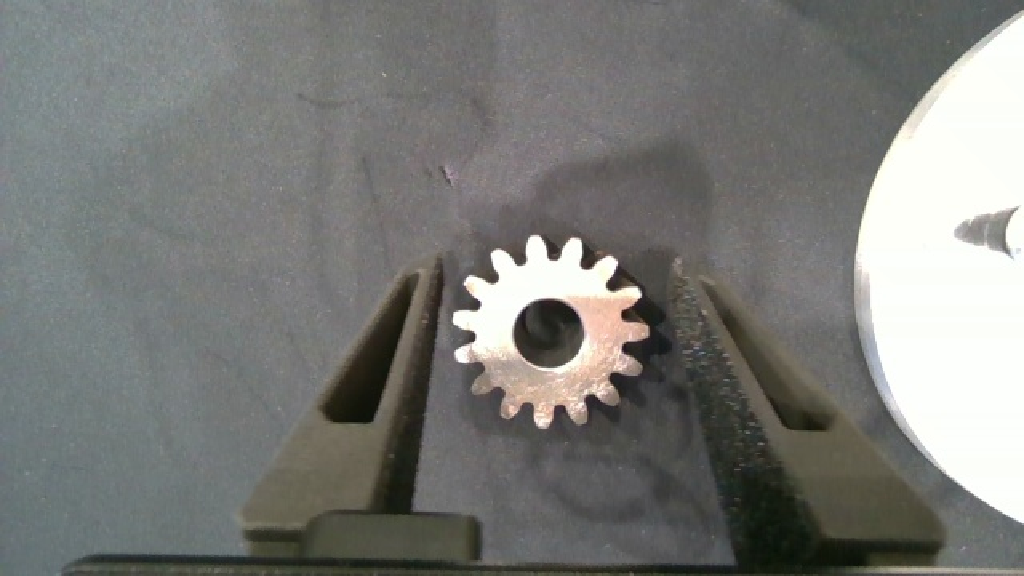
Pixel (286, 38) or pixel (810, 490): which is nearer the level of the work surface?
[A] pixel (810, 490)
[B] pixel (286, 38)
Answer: [B]
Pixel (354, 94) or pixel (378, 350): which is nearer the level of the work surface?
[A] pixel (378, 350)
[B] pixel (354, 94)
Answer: [B]
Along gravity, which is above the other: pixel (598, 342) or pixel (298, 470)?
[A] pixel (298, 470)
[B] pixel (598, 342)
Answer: [A]
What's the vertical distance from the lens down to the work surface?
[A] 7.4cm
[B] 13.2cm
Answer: [B]
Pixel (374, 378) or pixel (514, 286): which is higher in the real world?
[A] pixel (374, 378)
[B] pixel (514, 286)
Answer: [A]
